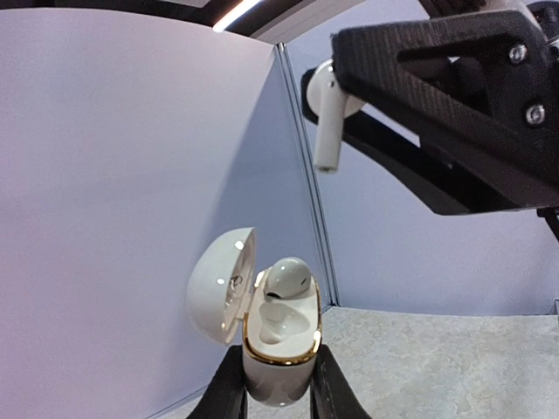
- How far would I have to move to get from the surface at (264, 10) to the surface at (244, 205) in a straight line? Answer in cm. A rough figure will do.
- about 250 cm
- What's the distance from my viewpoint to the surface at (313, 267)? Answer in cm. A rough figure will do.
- about 96 cm
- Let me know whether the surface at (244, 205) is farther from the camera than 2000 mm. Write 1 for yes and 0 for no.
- 0
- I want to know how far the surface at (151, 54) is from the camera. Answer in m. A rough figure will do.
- about 0.62 m
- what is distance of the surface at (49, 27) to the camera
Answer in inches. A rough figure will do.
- about 17 in
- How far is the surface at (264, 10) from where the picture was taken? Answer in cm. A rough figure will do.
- about 245 cm
